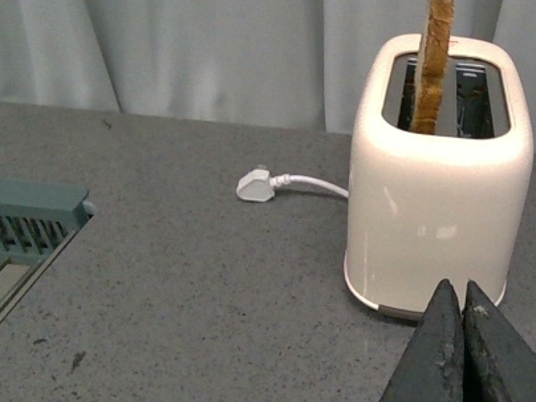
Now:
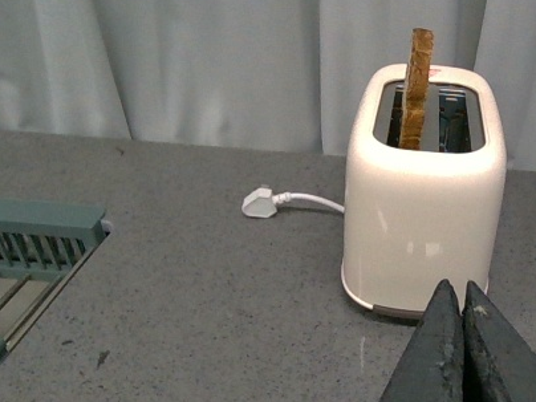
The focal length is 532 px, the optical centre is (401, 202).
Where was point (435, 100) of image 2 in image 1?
[453, 76]
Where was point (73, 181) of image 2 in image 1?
[55, 157]
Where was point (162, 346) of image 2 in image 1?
[144, 347]
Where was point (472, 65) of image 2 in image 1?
[492, 41]
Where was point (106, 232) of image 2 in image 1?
[89, 215]
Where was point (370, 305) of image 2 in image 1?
[375, 305]
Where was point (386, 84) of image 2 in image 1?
[397, 56]
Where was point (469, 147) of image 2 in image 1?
[490, 132]
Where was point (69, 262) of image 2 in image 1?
[50, 245]
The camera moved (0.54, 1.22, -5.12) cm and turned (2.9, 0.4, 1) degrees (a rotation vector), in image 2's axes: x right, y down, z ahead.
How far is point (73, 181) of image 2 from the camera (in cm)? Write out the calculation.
Match in image 1: (55, 157)
Lens distortion: small
With the camera's turn undone = (55, 157) rotated by (-2.9, -0.4, -1) degrees = (50, 190)
Shift in x = 50 - 73 = -23 px
Pixels from centre = 50 - 401 = -351 px
Depth = (focal length · move right - pixels from centre · move ahead) / shift = (532 · 0.54 - (-351) · (-5.12)) / (-23) = (287.28 - 1797.12) / (-23) = -1509.84 / (-23) = 65.6 cm
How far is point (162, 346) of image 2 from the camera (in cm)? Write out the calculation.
Match in image 1: (144, 347)
Lens distortion: small
With the camera's turn undone = (144, 347) rotated by (-2.9, -0.4, -1) degrees = (138, 382)
Shift in y = 382 - 346 = 36 px
Pixels from centre = 382 - 202 = 180 px
Depth = (focal length · move down - pixels from centre · move ahead) / shift = (532 · 1.22 - 180 · (-5.12)) / 36 = (649.04 - (-921.6)) / 36 = 1570.64 / 36 = 43.6 cm
